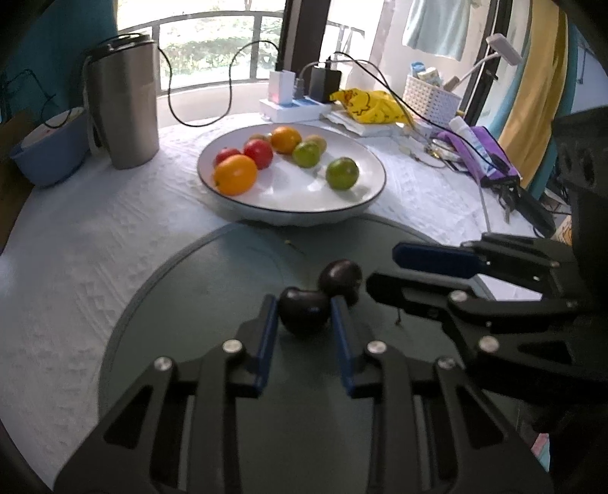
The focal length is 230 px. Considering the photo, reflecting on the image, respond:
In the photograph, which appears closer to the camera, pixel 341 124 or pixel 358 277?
pixel 358 277

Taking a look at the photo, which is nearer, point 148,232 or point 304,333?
point 304,333

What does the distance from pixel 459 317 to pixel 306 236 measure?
127 millimetres

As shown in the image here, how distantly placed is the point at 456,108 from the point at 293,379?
0.548 m

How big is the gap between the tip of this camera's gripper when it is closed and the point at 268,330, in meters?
0.042

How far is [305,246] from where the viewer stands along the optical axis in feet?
0.565

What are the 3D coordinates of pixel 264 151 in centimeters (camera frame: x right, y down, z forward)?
(-3.6, -9.0, 20.7)

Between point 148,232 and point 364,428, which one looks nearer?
point 364,428

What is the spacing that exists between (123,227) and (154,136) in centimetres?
14.1

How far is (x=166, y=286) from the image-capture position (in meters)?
0.134

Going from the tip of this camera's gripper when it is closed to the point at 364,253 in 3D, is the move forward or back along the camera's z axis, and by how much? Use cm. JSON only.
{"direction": "forward", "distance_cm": 4.5}

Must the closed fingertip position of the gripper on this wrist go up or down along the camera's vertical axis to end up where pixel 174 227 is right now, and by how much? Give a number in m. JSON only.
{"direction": "up", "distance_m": 0.050}

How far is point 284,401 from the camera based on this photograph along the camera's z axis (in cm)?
10.2

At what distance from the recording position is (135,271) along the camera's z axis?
13.7cm

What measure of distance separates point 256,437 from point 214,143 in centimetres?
24.8

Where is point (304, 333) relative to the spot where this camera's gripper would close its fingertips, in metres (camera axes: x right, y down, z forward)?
(0.001, 0.012, -0.014)

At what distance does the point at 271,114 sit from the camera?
32.8 centimetres

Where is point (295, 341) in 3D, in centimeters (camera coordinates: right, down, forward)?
(-0.4, 5.5, 12.6)

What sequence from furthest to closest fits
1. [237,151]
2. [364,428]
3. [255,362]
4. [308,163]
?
[308,163], [237,151], [364,428], [255,362]

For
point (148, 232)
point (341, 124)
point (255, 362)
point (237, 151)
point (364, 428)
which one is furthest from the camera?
point (341, 124)

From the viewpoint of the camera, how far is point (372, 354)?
0.073 metres

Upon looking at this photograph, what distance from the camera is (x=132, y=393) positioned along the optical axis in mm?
47

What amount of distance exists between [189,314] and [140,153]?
0.218 metres

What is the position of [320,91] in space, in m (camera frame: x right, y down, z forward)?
(0.032, -0.267, 0.338)

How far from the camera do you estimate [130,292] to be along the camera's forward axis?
0.126m

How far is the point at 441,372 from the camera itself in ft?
0.191

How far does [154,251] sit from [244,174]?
9.4cm
